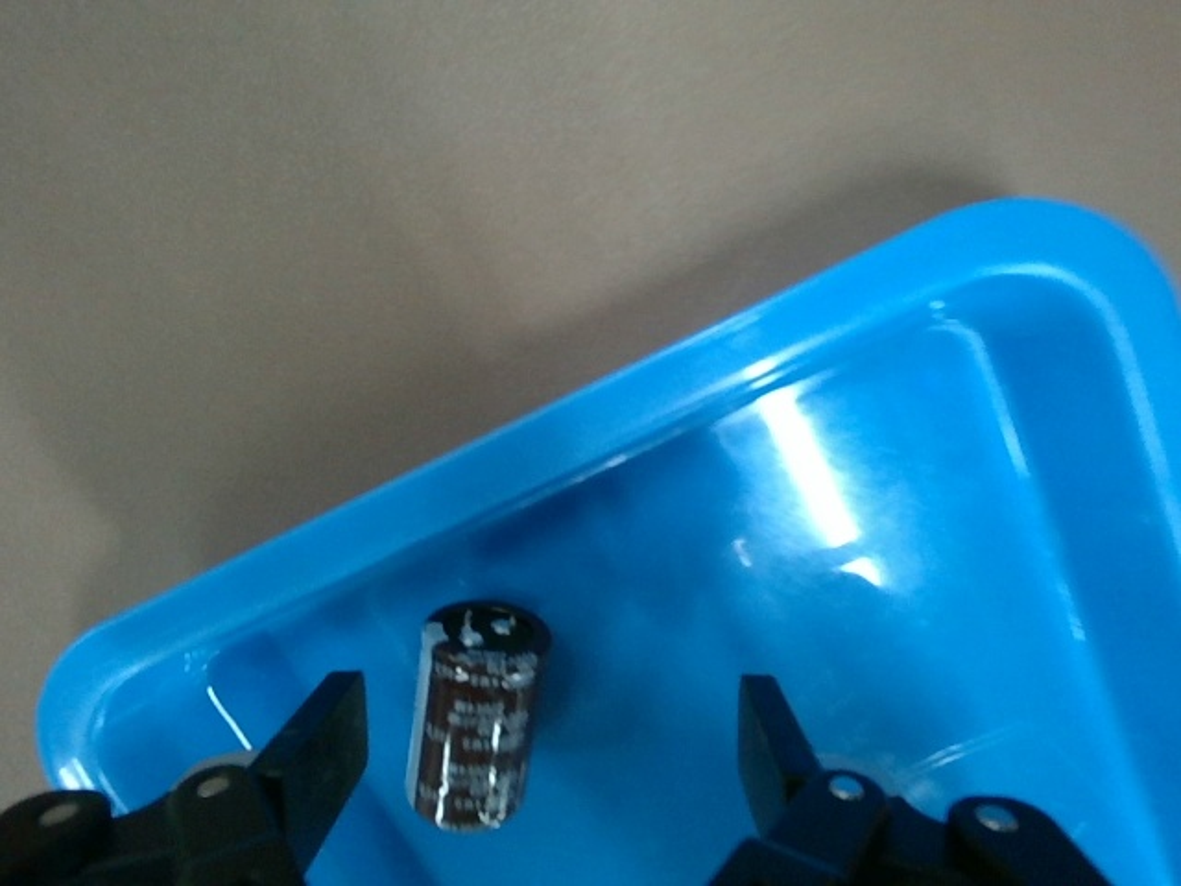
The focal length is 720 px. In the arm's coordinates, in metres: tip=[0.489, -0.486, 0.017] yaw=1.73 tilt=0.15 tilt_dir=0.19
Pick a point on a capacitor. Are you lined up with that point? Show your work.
Capacitor: at (477, 717)
Where the gripper would land: (556, 667)
Error right in the picture ≈ -0.016 m
Error up in the picture ≈ 0.004 m
Picture right, in the arm's axes = (cos(yaw), sin(yaw)) = (cos(1.73), sin(1.73)) = (-0.159, 0.987)
Picture up, in the arm's axes = (-sin(yaw), cos(yaw)) = (-0.987, -0.159)
Move = error right × picture right + error up × picture up = -0.016 × (-0.159, 0.987) + 0.004 × (-0.987, -0.159) = (-0.001, -0.016) m
Goal = tip + move = (0.489, -0.486) + (-0.001, -0.016) = (0.488, -0.502) m
Length of the move = √((-0.001)² + (-0.016)²) = 0.016 m
Lined up (within 0.02 m)? 0.016 < 0.02, so yes
